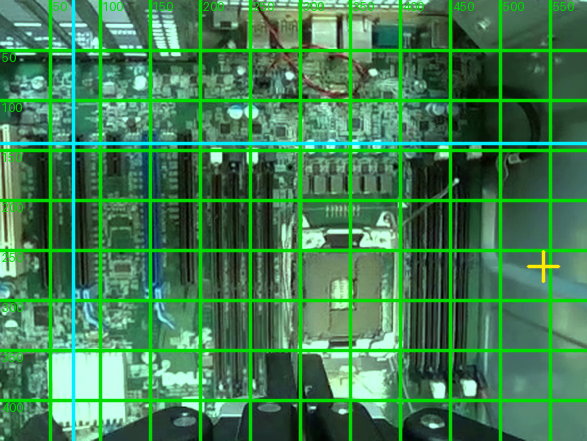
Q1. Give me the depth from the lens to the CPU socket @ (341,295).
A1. Close to 33.2 cm.

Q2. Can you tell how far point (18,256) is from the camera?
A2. About 28.7 cm.

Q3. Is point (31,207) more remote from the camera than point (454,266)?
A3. no

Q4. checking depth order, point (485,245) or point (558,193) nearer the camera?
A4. Point (558,193) is nearer the lens.

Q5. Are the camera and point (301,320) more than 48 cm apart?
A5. no

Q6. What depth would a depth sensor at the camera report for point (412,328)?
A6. 33.9 cm from the camera.

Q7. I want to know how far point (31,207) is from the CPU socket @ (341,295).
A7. The distance is about 19.6 cm.

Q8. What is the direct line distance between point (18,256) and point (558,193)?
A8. It comes to 29.4 cm.

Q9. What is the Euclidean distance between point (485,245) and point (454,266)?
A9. Straight line: 2.4 cm.

